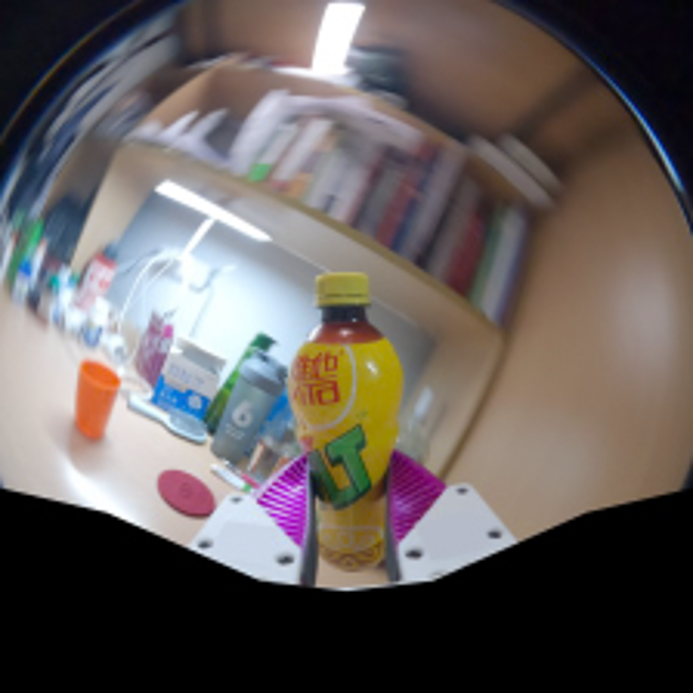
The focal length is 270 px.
depth from camera for the yellow bottle at (351,419)
I need it in cm. Just the number. 9.9
Can you estimate how far pixel (208,477) is from pixel (134,295)? I need it in cm. Just the number. 62.5
Please report the distance between the lens and pixel (221,400). I need it in cm. Just the number. 52.1
